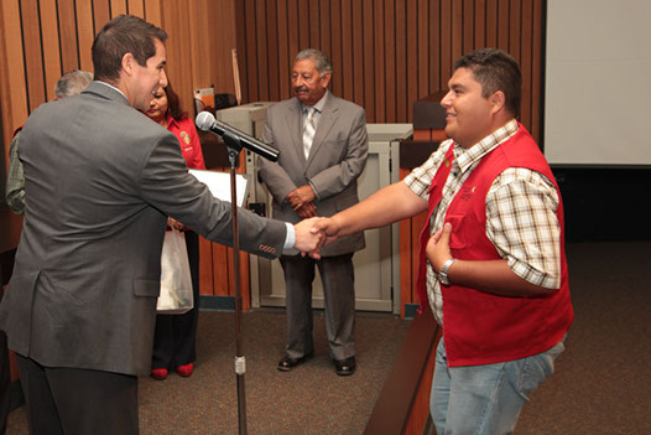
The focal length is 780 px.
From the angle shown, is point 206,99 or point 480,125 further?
point 206,99

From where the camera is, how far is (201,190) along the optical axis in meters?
2.11

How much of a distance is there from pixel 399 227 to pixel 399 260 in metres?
0.21

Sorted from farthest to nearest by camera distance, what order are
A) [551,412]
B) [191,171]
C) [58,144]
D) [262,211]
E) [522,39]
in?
[522,39], [262,211], [551,412], [191,171], [58,144]

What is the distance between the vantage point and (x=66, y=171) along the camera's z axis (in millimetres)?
1933

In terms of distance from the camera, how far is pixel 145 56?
6.79 ft

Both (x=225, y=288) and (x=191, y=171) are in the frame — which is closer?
(x=191, y=171)

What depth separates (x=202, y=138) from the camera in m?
5.08

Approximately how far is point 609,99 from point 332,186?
3512 millimetres

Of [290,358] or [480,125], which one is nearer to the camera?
[480,125]

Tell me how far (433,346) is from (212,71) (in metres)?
2.68

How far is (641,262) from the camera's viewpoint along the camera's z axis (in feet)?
20.6

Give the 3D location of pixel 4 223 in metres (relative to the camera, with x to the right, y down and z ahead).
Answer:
(-1.69, 0.03, 4.04)

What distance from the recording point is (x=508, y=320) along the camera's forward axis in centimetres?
209

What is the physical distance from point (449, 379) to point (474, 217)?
522 millimetres

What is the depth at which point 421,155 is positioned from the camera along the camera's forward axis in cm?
458

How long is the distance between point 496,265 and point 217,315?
3.28 metres

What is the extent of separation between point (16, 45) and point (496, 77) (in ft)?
9.65

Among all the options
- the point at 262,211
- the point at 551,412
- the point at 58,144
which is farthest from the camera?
the point at 262,211

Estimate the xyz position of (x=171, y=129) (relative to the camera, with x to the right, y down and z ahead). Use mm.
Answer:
(-785, -448, 3946)

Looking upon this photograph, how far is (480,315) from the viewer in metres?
2.10

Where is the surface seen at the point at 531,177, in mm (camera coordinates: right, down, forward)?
(520, -100, 2002)

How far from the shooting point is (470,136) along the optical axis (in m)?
2.19
